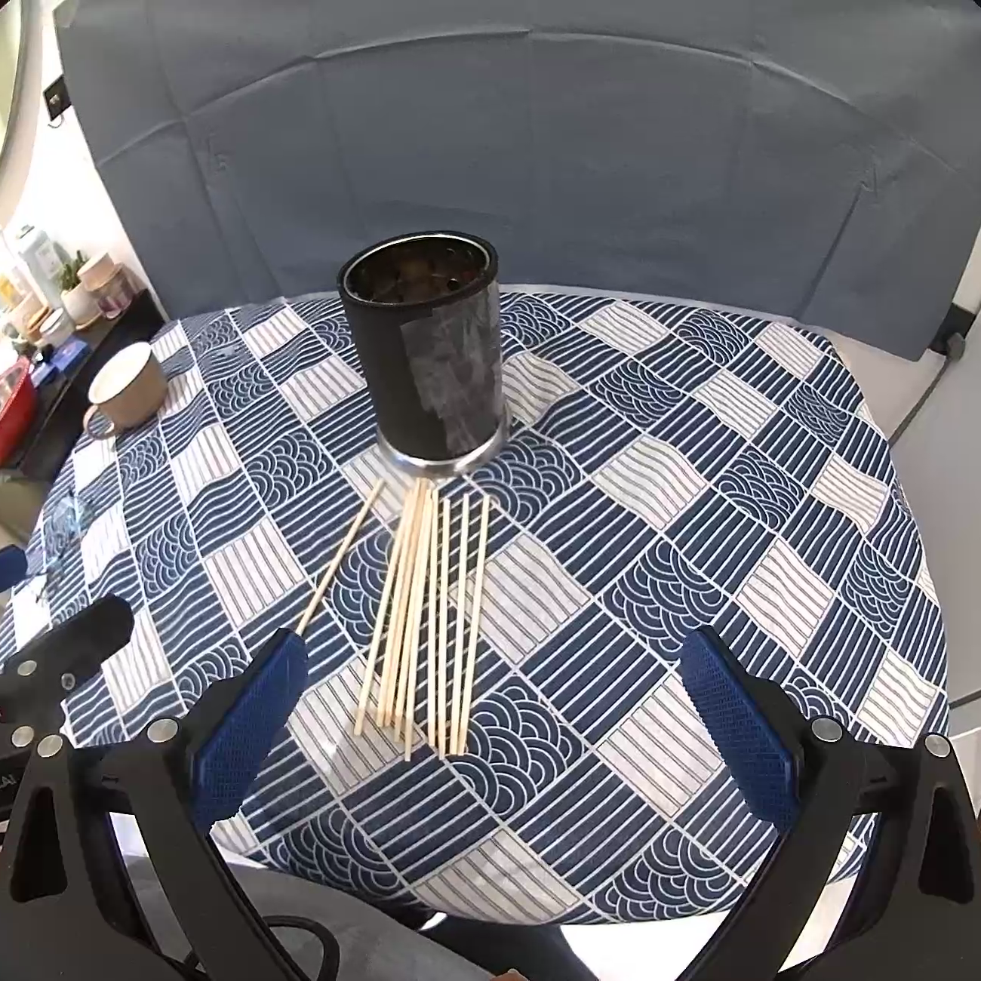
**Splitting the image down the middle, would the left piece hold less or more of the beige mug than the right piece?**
More

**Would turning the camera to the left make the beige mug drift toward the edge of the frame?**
No

